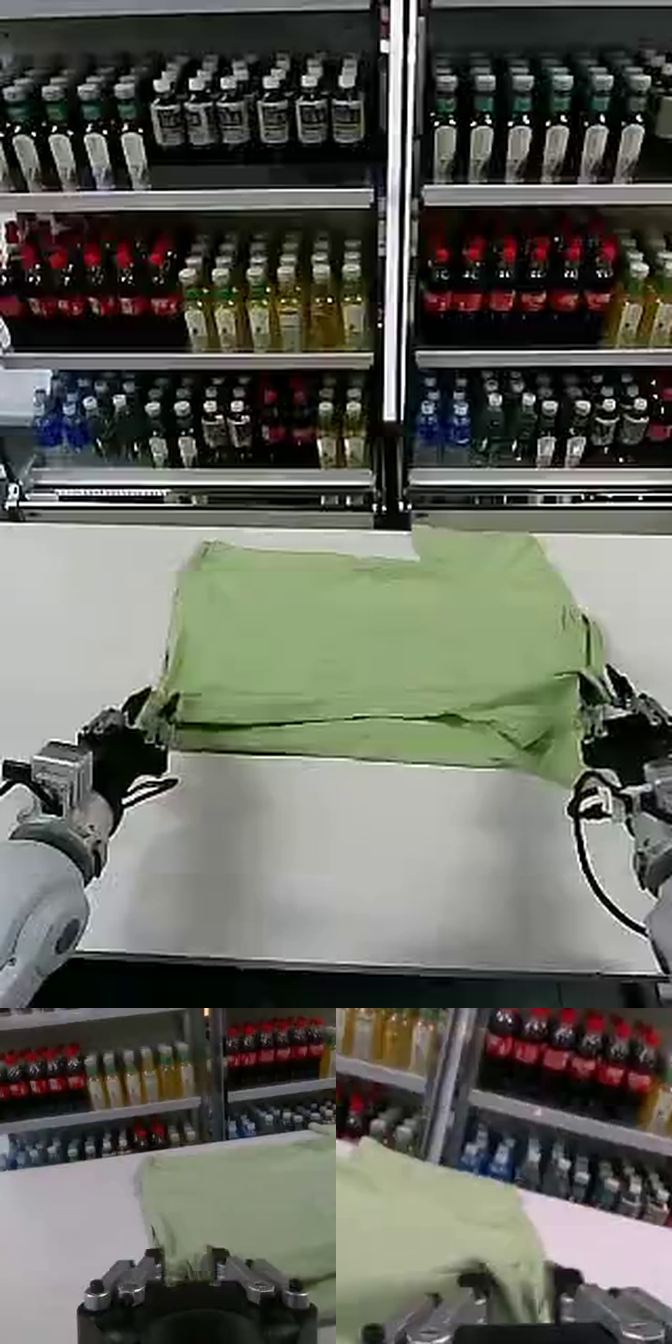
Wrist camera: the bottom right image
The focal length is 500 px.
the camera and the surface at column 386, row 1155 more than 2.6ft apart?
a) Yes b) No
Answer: b
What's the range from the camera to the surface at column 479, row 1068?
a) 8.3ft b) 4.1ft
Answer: b
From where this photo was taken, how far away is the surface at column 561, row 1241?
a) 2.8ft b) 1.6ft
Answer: b
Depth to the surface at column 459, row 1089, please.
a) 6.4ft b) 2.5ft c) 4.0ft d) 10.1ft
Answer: c
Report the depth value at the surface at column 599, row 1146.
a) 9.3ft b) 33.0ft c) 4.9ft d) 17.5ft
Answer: c
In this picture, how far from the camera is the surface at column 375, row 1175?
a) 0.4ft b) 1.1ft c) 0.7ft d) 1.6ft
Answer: d
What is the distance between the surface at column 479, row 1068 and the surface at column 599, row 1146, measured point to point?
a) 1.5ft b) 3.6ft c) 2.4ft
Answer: a
